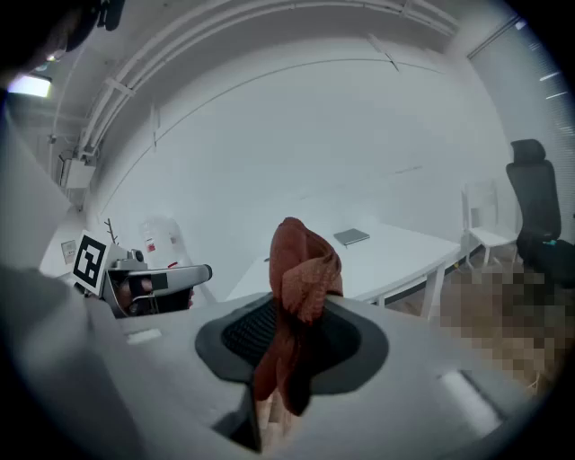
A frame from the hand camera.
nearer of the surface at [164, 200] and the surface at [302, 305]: the surface at [302, 305]
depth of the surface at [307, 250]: 115 millimeters
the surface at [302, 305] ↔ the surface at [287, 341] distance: 42 millimeters
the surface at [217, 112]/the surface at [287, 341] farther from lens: the surface at [217, 112]
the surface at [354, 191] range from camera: 893 millimeters
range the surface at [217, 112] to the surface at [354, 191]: 1300 millimeters
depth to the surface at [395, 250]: 483 millimeters
